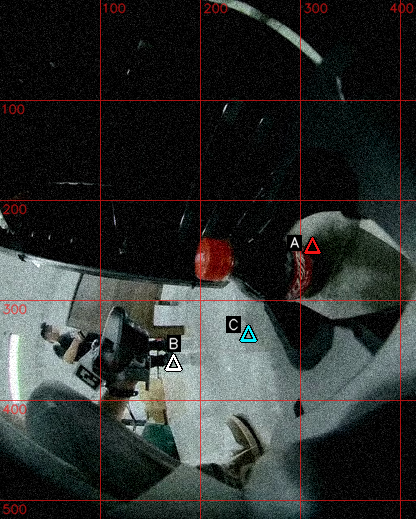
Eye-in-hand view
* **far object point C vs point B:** point B
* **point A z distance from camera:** 14 cm
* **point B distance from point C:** 120 cm
